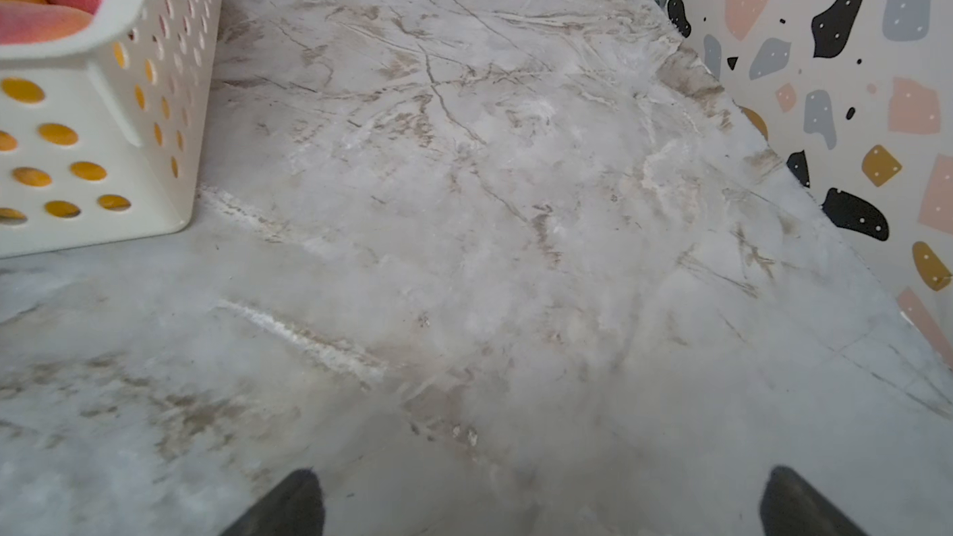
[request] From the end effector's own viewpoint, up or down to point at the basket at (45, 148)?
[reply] Direction: up.
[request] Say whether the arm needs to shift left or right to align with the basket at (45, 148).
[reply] I'm going with left.
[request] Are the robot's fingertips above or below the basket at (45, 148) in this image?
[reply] The robot's fingertips appear below the basket at (45, 148) in the image.
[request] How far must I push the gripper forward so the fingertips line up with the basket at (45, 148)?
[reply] 7.3 centimetres along the approach axis.
